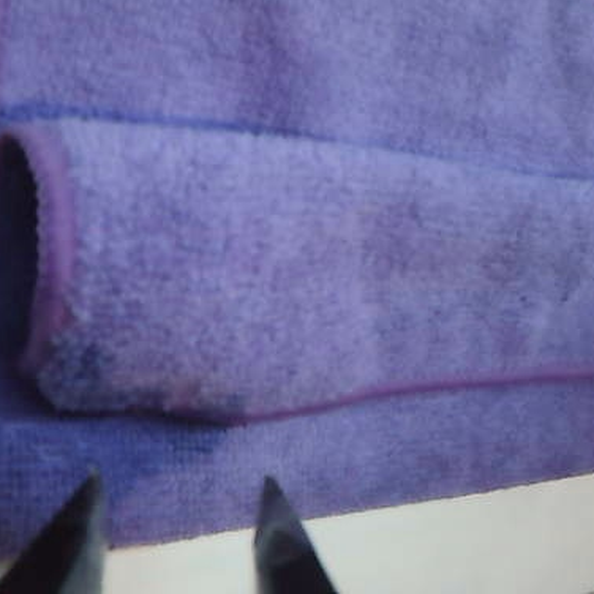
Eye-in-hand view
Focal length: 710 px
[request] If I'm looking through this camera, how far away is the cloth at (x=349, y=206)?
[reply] Its depth is about 152 mm.
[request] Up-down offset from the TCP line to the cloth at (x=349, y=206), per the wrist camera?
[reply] Looks like 7 mm up.
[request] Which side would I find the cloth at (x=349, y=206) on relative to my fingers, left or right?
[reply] I'm going with right.
